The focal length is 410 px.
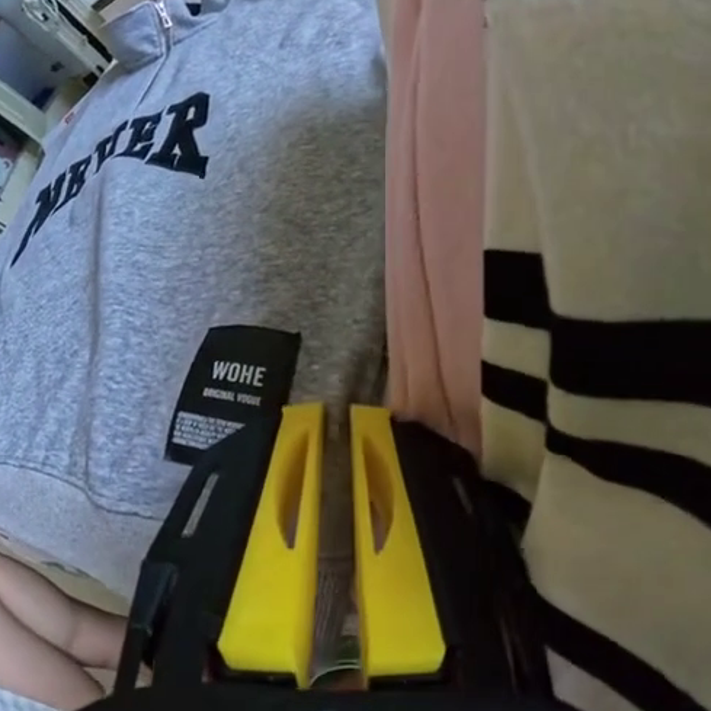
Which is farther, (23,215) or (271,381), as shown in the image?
(23,215)

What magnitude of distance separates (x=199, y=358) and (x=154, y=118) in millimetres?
348

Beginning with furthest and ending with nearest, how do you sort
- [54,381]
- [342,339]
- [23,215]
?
[23,215]
[54,381]
[342,339]

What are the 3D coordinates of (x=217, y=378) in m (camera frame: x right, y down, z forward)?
(-0.081, 0.012, 0.235)

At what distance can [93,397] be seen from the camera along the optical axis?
0.851 ft

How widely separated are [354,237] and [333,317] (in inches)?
2.14

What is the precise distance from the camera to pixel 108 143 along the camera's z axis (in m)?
0.438

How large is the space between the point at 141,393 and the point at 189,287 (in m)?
0.080

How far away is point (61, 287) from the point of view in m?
0.347

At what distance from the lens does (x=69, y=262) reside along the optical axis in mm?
357

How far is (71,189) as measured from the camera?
1.414ft

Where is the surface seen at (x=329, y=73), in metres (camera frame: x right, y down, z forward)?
(-0.022, -0.253, 0.328)

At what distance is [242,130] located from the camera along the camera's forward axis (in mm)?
334

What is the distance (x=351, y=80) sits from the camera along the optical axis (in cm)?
31.2

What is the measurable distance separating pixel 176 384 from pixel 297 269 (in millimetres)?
104

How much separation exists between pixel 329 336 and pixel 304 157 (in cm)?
15.5

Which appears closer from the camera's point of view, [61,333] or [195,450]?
[195,450]

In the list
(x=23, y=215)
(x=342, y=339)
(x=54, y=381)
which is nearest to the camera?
(x=342, y=339)

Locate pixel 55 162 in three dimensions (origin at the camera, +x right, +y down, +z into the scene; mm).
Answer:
(-477, -334, 537)

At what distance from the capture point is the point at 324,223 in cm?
25.9

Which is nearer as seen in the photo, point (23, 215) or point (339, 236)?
point (339, 236)

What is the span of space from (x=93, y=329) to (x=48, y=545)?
177 mm

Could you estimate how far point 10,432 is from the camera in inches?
11.86
